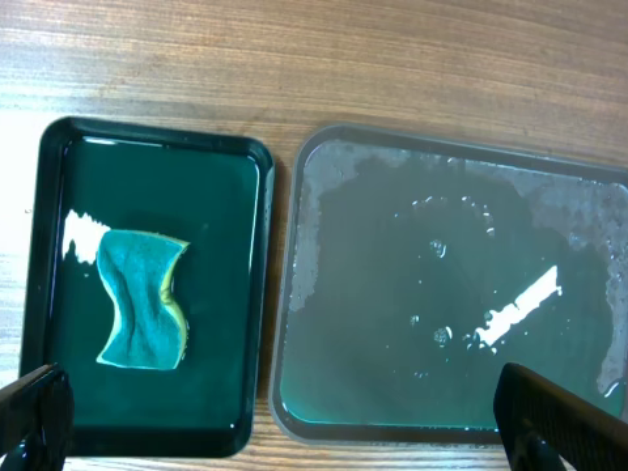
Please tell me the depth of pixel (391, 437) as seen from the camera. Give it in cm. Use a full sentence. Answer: The z-distance from the camera to pixel (391, 437) is 41.5 cm.
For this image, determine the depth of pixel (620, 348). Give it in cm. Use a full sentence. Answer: In camera coordinates, pixel (620, 348) has a depth of 48.0 cm.
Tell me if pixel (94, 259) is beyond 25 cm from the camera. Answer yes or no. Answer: yes
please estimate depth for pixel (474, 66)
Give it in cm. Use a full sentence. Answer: The estimated depth of pixel (474, 66) from the camera is 44.2 cm.
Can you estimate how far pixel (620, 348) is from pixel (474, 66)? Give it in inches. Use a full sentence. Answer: The straight-line distance between pixel (474, 66) and pixel (620, 348) is 13.5 in.
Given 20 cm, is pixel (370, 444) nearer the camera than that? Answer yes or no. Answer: no
